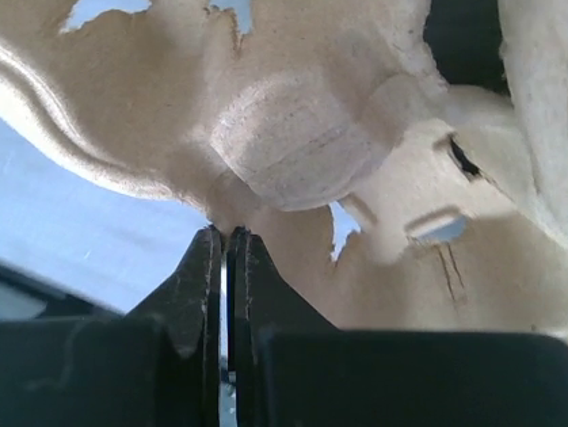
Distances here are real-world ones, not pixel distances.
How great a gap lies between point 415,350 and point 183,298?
0.212 feet

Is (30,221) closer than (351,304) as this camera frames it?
No

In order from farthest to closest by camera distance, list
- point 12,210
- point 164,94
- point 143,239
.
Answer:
1. point 12,210
2. point 143,239
3. point 164,94

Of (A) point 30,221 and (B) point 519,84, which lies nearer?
(B) point 519,84

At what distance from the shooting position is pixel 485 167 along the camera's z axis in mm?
136

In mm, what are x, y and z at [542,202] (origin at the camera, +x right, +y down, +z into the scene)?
(58, -3, 123)

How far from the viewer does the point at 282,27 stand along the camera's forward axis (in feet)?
0.372

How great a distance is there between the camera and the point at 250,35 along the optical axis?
0.118 metres

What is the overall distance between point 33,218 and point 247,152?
24.1cm

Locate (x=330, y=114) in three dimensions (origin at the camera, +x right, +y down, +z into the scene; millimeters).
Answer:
(10, -21, 114)

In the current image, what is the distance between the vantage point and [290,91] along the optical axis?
0.365 feet

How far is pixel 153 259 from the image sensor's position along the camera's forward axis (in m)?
0.294

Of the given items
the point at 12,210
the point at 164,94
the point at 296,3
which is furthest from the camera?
the point at 12,210

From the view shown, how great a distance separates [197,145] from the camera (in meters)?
0.133

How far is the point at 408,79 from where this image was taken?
0.376 feet

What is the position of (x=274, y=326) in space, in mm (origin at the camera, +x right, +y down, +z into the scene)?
(-2, 17, 82)

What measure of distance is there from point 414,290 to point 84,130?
112 millimetres

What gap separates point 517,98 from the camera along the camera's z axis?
4.59 inches

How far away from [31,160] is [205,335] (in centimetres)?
23.5

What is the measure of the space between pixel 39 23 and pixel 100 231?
7.49 inches

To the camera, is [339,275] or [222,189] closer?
[222,189]

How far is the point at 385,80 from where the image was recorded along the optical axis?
115mm
